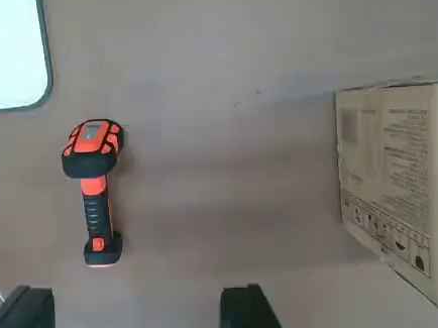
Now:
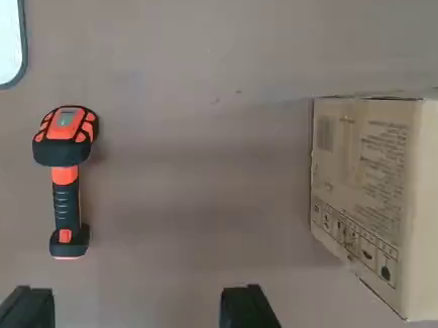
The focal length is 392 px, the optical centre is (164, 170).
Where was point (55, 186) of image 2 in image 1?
[85, 197]
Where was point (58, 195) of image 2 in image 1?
[88, 205]
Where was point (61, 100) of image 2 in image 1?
[86, 115]
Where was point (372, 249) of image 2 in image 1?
[404, 240]
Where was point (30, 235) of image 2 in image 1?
[66, 246]
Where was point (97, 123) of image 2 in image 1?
[121, 134]
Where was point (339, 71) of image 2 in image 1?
[359, 62]
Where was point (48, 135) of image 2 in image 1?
[76, 149]
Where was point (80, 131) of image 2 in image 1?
[105, 143]
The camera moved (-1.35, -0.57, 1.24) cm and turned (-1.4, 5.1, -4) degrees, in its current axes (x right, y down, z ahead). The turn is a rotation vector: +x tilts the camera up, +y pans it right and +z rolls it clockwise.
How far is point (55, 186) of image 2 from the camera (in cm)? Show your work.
Match in image 1: (85, 197)
Lens distortion: small
Without the rotation = (85, 197) rotated by (1.4, -5.1, 4) degrees = (47, 181)
Disparity in x = 47 − 55 = -8 px, too small to triangulate
Depth by eye ≈ 48.7 cm
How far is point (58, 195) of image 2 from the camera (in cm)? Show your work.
Match in image 1: (88, 205)
Lens distortion: small
Without the rotation = (88, 205) rotated by (1.4, -5.1, 4) degrees = (49, 189)
Disparity in x = 49 − 58 = -9 px, too small to triangulate
Depth by eye ≈ 48.7 cm
